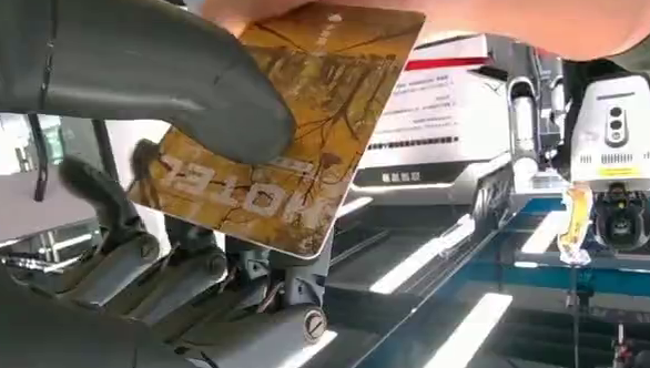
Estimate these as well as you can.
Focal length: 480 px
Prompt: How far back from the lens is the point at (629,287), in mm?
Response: Approx. 3693 millimeters.

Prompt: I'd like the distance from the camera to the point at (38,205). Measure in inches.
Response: Approx. 51.1 inches.

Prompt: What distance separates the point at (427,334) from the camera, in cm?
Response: Approx. 334.8 centimeters.

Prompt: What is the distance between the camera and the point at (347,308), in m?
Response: Approx. 4.002 meters.

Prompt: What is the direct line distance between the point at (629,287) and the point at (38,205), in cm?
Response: Approx. 397.3 centimeters.

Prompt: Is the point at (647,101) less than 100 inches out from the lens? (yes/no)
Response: Yes.

